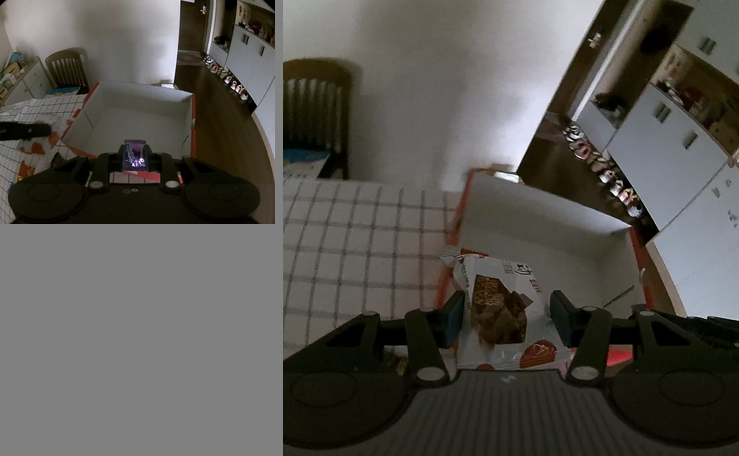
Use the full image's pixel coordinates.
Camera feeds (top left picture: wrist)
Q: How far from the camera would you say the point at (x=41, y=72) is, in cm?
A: About 97 centimetres.
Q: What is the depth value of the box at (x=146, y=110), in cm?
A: Around 39 centimetres.
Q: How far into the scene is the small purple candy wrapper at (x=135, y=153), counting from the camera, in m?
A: Its depth is about 0.12 metres.
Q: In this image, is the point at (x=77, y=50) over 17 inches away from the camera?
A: Yes.
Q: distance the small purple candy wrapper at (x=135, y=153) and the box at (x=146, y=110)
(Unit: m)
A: My estimate is 0.28 metres.
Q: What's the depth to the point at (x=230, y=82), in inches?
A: Close to 65 inches.
